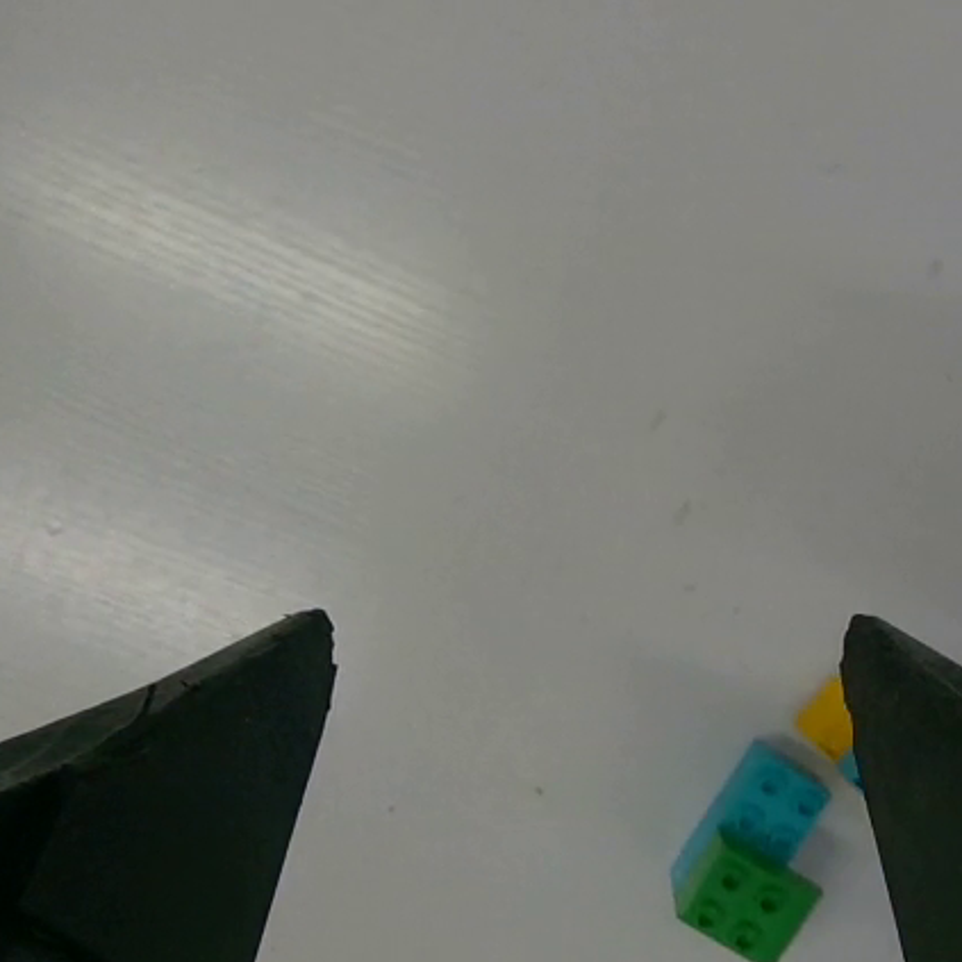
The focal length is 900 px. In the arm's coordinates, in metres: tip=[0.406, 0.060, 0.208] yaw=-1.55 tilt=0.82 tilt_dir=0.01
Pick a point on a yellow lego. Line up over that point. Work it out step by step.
Yellow lego: pixel (822, 722)
Going straight down, the gripper lands at: (601, 543)
Gap right in the picture ≈ 0.084 m
Gap up in the picture ≈ -0.067 m
Picture right, in the arm's axes = (cos(yaw), sin(yaw)) = (cos(-1.55), sin(-1.55)) = (0.021, -1.000)
Picture up, in the arm's axes = (-sin(yaw), cos(yaw)) = (1.000, 0.021)
Move = gap right × picture right + gap up × picture up = 0.084 × (0.021, -1.000) + (-0.067) × (1.000, 0.021) = (-0.065, -0.085) m
Goal = tip + move = (0.406, 0.060) + (-0.065, -0.085) = (0.341, -0.025) m
Length of the move = √((-0.065)² + (-0.085)²) = 0.107 m
Lined up before the move (within 0.02 m)? 0.107 ≥ 0.02, so no
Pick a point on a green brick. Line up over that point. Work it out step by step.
Green brick: pixel (742, 901)
Going straight down, the gripper lands at: (601, 543)
Gap right in the picture ≈ 0.050 m
Gap up in the picture ≈ -0.126 m
Picture right, in the arm's axes = (cos(yaw), sin(yaw)) = (cos(-1.55), sin(-1.55)) = (0.021, -1.000)
Picture up, in the arm's axes = (-sin(yaw), cos(yaw)) = (1.000, 0.021)
Move = gap right × picture right + gap up × picture up = 0.050 × (0.021, -1.000) + (-0.126) × (1.000, 0.021) = (-0.125, -0.053) m
Goal = tip + move = (0.406, 0.060) + (-0.125, -0.053) = (0.281, 0.007) m
Length of the move = √((-0.125)² + (-0.053)²) = 0.136 m
Lined up before the move (within 0.02 m)? 0.136 ≥ 0.02, so no
